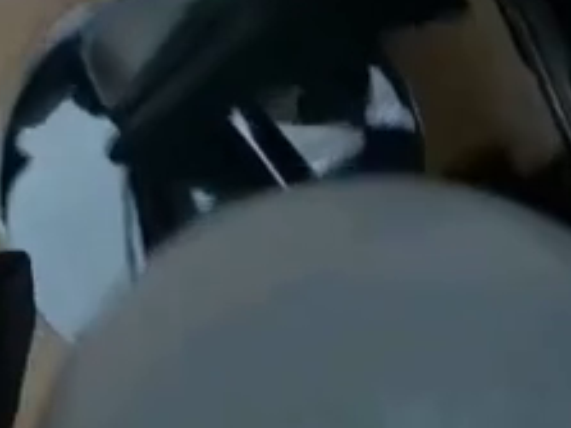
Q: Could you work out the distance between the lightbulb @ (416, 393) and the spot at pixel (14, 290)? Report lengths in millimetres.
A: roughly 54mm
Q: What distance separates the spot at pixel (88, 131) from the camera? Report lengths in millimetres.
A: roughly 186mm
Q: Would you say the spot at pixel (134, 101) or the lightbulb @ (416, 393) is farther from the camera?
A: the spot at pixel (134, 101)
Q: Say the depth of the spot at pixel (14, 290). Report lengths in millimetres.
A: roughly 98mm
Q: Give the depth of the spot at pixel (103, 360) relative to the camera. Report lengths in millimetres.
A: roughly 69mm
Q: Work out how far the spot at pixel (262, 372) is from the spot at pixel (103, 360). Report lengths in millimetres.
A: roughly 14mm
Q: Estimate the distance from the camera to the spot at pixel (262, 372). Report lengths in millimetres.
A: roughly 64mm
